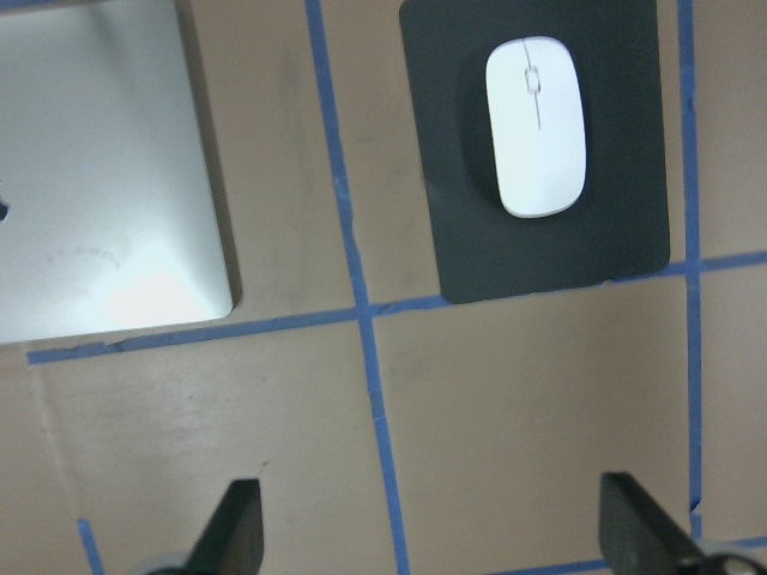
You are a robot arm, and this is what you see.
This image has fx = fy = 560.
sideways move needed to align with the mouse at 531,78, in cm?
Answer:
7.7 centimeters to the right
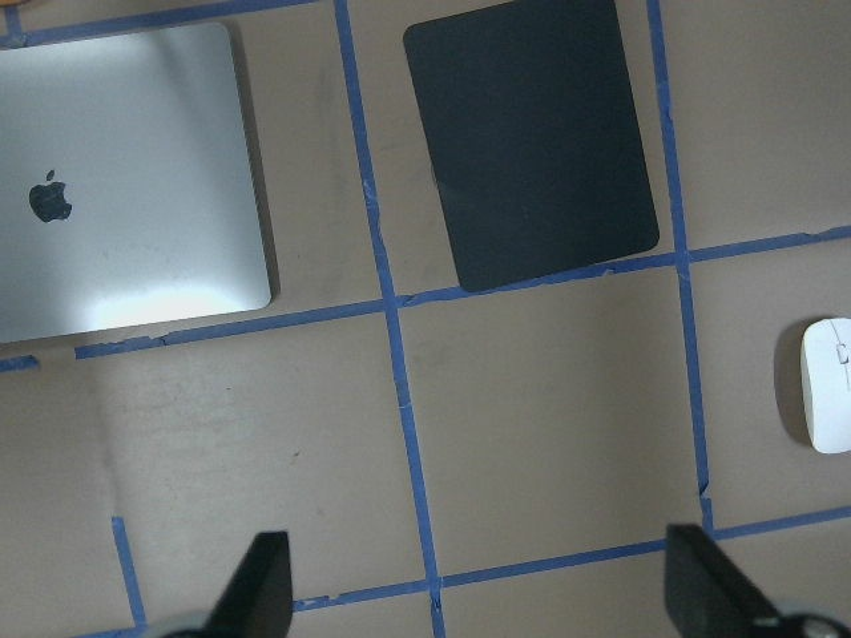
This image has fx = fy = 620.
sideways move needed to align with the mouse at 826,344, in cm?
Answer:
30.1 centimeters to the right
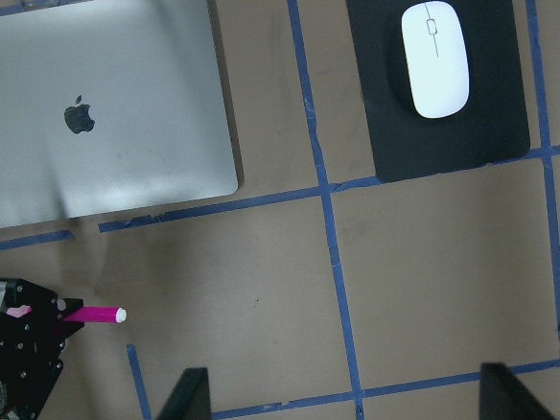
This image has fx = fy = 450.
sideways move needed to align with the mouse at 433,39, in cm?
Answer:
10.6 centimeters to the right
